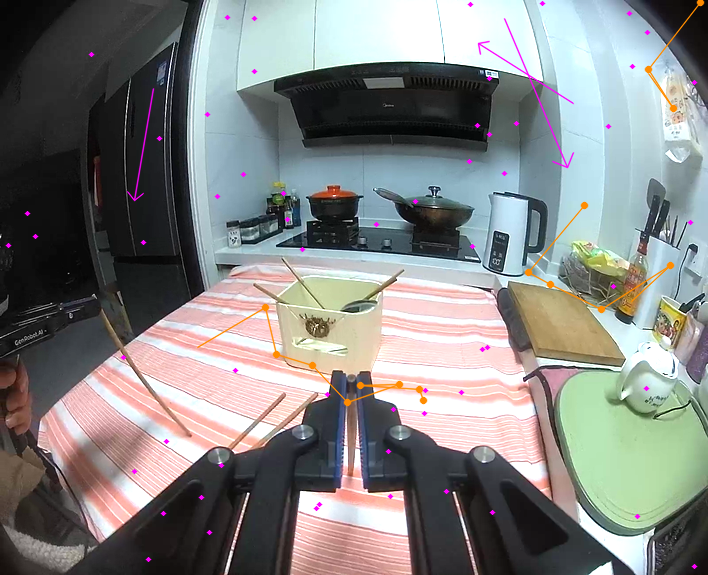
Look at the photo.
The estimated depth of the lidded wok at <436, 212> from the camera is 0.88m.
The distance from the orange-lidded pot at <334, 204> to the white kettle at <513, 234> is 0.68m.
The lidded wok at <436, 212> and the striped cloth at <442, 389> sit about 0.68m from each other.
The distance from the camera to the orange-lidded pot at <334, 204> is 1.04m.
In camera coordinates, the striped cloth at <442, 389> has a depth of 0.40m.
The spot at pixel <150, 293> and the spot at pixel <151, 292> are 0.02m apart.
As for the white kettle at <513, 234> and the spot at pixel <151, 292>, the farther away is the spot at pixel <151, 292>.
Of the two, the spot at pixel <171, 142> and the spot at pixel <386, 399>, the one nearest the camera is the spot at pixel <386, 399>.
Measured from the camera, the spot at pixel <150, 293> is 1.18m away.
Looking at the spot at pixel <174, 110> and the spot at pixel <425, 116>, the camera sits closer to the spot at pixel <174, 110>.
